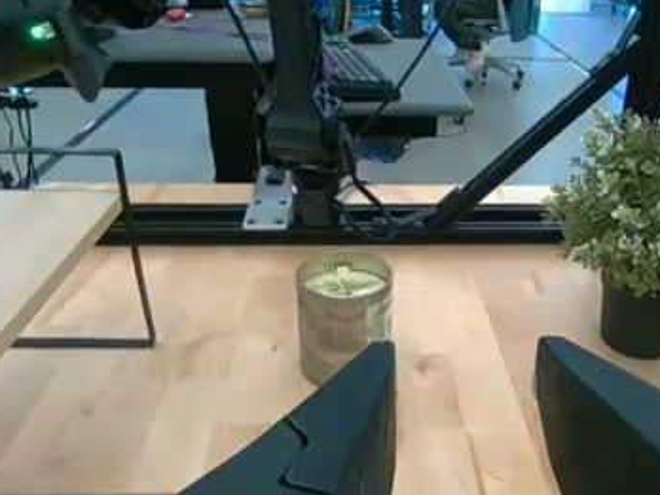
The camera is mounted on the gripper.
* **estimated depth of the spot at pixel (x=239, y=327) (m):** 0.579
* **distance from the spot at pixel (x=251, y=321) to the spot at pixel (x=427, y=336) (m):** 0.164
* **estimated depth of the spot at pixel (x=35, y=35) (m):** 0.307
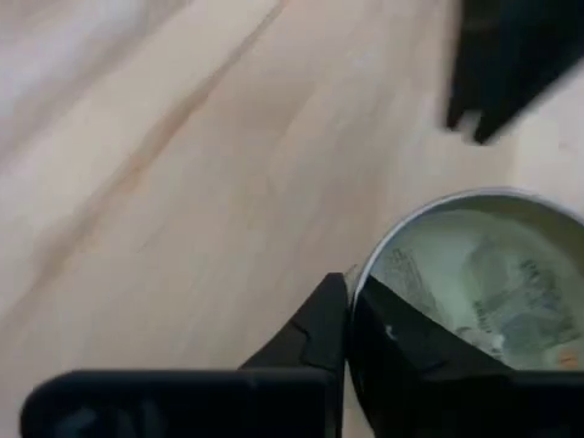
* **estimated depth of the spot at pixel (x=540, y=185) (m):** 0.274
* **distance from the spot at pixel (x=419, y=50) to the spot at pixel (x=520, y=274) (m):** 0.226
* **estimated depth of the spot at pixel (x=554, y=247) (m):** 0.128
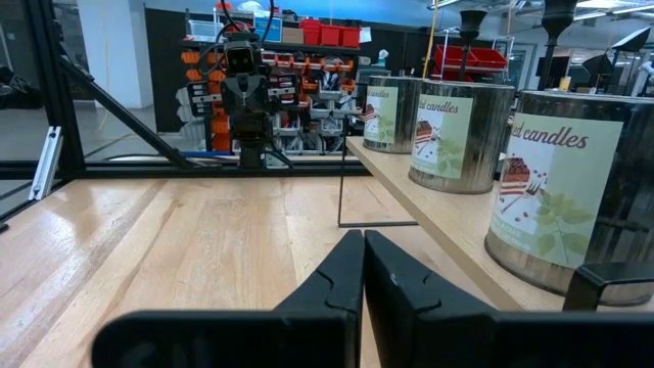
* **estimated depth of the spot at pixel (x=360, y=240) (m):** 0.096
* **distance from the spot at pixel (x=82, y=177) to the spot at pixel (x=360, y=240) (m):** 0.789
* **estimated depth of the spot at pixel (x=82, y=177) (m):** 0.688
